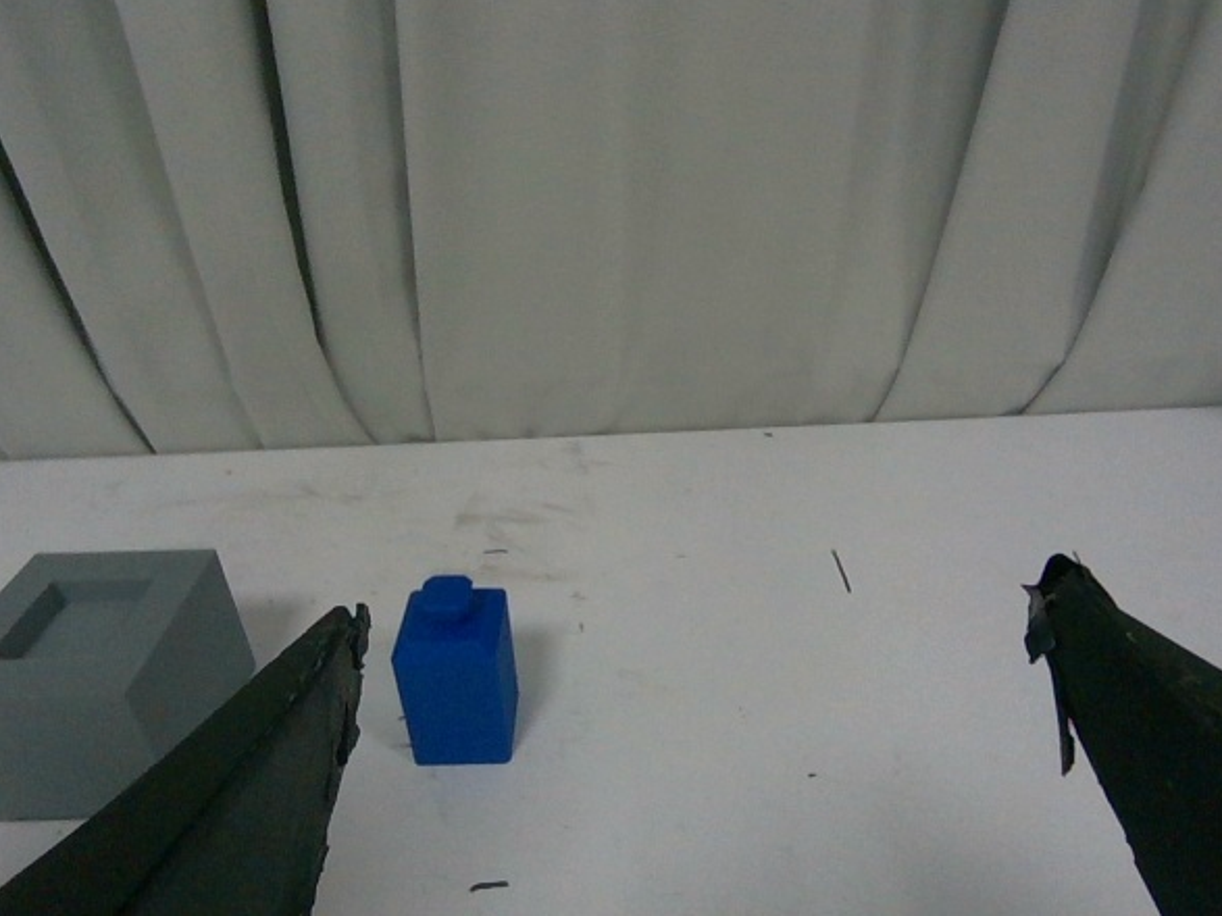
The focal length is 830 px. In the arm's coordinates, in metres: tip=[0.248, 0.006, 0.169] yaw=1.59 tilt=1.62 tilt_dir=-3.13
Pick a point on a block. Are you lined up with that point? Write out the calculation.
Block: at (456, 677)
Spot straight below the gripper: below the picture
Error right in the picture ≈ -0.073 m
Error up in the picture ≈ 0.183 m
Picture right, in the arm's axes = (cos(yaw), sin(yaw)) = (cos(1.59), sin(1.59)) = (-0.019, 1.000)
Picture up, in the arm's axes = (-sin(yaw), cos(yaw)) = (-1.000, -0.019)
Move = error right × picture right + error up × picture up = -0.073 × (-0.019, 1.000) + 0.183 × (-1.000, -0.019) = (-0.182, -0.076) m
New position = tip + move = (0.248, 0.006) + (-0.182, -0.076) = (0.066, -0.070) m
Length of the move = √((-0.182)² + (-0.076)²) = 0.197 m
Lined up (within 0.02 m)? 0.197 ≥ 0.02, so no
